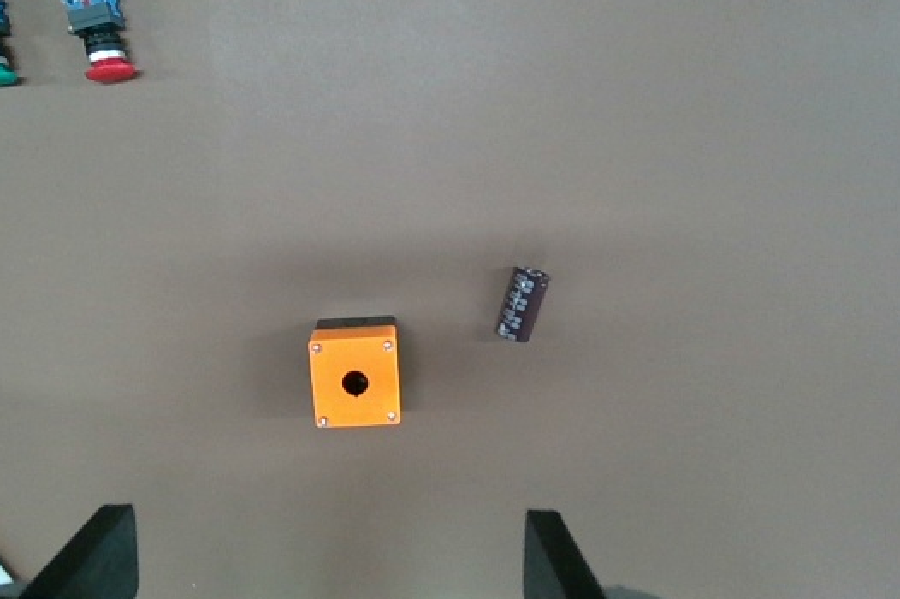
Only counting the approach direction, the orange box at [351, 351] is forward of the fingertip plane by 38.0 centimeters.
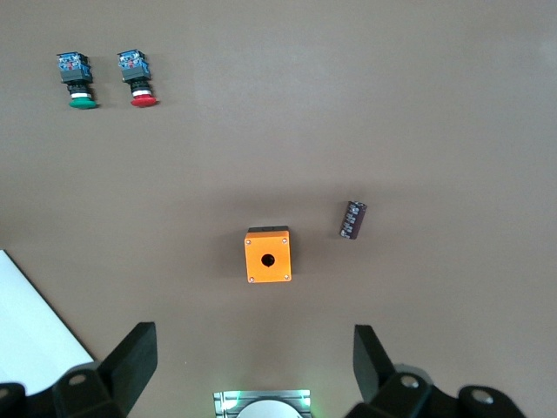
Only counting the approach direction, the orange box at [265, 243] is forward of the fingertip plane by 38.0 centimeters.
